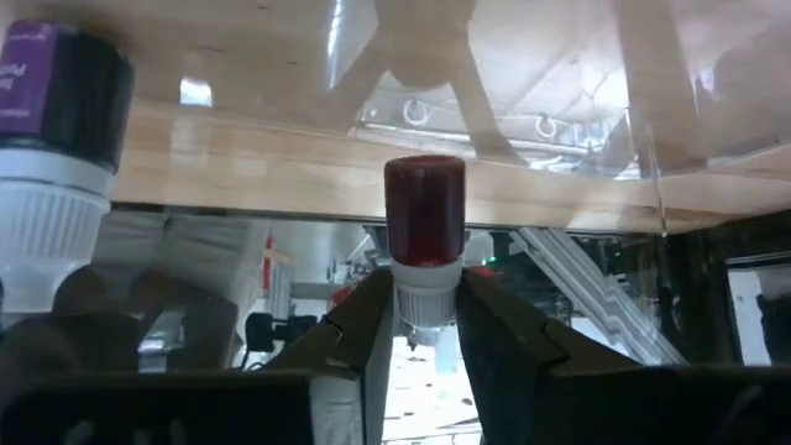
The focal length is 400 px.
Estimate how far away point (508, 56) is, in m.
0.083
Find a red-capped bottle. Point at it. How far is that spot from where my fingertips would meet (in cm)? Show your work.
Where the fingertips would meet: pixel (432, 289), depth ≈ 10.9 cm
Red-capped bottle: pixel (424, 178), depth ≈ 8.4 cm
Forward = object depth − fingertip depth = 8.4 − 10.9 = -2.5 cm
Right of the fingertips ≈ -0.4 cm
Down from the fingertips ≈ -2.7 cm
Distance = √(forward² + right² + down²) = √((-2.5)² + (-0.4)² + (-2.7)²) = 3.7 cm
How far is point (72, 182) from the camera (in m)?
0.074
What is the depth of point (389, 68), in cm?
8.7
